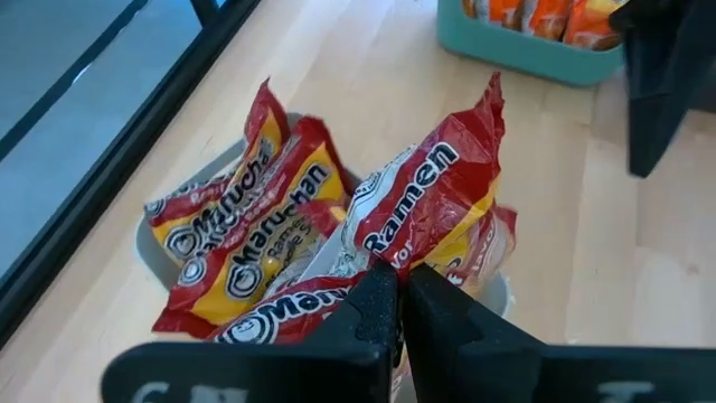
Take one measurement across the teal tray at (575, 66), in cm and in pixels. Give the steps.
Real size: about 17.4 cm
Opposite edges: (437, 21), (614, 70)
Size in pixels = sqrt((614 - 437)^2 + (70 - 21)^2) = 184 px
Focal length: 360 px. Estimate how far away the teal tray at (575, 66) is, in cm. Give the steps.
Distance from the camera = focal length * real size / size in pixels = 360 * 17.4 / 184 = 34.0 cm
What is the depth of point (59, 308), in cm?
27.3
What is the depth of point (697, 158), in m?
0.330
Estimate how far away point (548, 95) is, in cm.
36.2
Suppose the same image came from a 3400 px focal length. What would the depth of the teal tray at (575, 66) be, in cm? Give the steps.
Distance from the camera = focal length * real size / size in pixels = 3400 * 17.4 / 184 = 321.5 cm
